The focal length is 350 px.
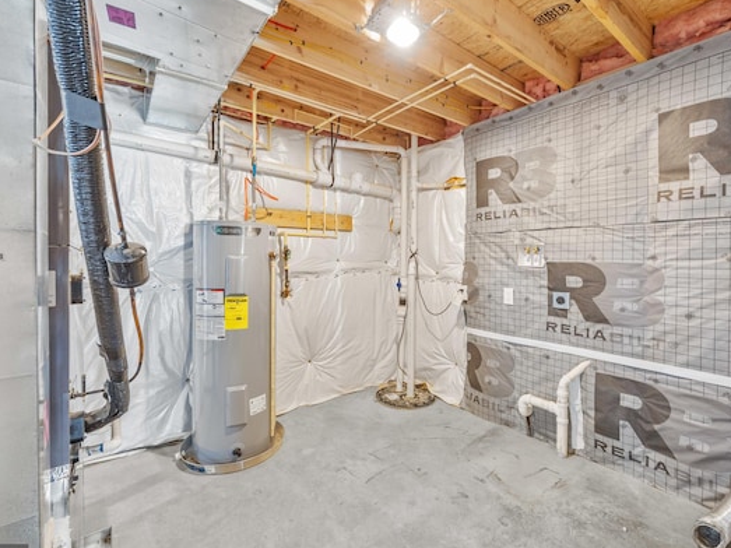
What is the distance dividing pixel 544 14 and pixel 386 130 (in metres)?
1.83

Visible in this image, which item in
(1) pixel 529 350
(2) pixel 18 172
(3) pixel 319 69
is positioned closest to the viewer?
(2) pixel 18 172

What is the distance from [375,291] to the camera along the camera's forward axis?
152 inches

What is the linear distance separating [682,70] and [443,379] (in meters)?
2.89

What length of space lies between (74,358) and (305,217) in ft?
6.39

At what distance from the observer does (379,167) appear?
3.85 m

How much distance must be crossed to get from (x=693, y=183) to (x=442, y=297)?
2.07 metres

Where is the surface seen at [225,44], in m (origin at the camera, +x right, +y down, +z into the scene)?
(-0.64, -1.05, 1.65)

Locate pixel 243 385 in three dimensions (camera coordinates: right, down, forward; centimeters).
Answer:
(-81, 75, 239)

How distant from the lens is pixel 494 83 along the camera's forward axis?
8.29ft

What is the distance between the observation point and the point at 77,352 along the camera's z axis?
7.43 ft

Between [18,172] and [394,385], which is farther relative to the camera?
[394,385]

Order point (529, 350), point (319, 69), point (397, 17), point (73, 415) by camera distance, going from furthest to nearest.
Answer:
point (529, 350), point (319, 69), point (397, 17), point (73, 415)

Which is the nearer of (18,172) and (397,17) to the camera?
(18,172)

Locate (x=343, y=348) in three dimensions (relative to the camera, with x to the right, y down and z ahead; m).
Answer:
(-0.22, 0.77, 3.62)

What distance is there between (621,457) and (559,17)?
2788mm

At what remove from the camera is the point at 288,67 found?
2546 mm

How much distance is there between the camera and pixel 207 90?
2.04 meters

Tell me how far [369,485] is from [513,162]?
2575mm

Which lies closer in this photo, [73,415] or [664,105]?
[73,415]

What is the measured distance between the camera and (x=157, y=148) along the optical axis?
2.55m

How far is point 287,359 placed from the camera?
10.7 feet

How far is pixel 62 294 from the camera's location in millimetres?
1006
